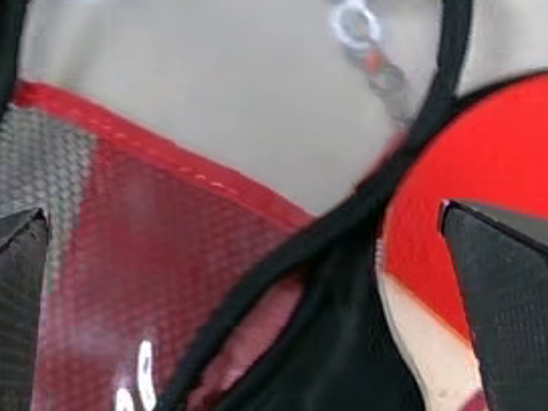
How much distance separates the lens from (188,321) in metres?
0.26

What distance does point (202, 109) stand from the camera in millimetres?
309

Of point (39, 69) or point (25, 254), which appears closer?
point (25, 254)

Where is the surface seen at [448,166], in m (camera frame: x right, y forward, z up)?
(0.061, 0.293, 0.014)

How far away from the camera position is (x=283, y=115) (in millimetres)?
312

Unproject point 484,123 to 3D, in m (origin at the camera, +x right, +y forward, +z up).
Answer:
(0.076, 0.303, 0.030)

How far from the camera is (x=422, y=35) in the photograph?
0.34 meters

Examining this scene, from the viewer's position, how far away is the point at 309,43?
331 millimetres

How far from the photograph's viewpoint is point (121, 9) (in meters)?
0.33

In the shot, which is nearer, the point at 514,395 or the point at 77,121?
the point at 514,395

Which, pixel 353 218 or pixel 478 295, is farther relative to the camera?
pixel 353 218

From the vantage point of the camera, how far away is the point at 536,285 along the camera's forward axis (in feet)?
0.28

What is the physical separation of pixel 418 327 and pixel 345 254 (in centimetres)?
3.2

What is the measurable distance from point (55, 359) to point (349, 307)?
3.72 inches

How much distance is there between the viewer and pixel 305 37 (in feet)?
1.09

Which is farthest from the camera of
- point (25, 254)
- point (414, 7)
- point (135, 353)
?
point (414, 7)

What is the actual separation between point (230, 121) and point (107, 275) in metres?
0.08

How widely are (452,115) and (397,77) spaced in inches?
1.27

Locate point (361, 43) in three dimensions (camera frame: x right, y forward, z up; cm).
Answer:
(3.5, 33.3, 6.7)

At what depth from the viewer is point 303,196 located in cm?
29.6

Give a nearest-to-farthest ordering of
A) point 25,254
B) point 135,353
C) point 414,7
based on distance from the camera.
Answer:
point 25,254, point 135,353, point 414,7

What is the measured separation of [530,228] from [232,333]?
6.65 inches

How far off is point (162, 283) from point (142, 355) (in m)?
0.03
